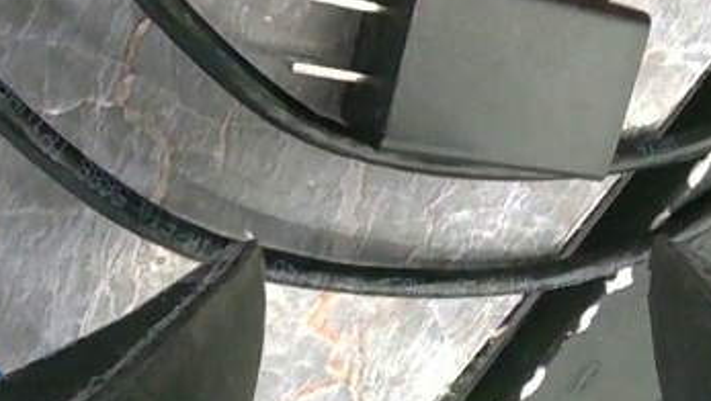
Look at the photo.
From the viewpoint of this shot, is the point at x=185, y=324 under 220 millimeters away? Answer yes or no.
yes

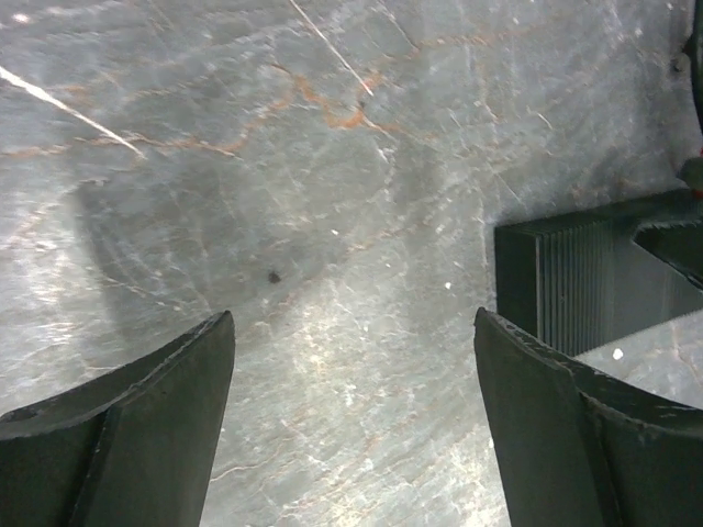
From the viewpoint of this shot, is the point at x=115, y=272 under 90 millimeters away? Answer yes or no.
no

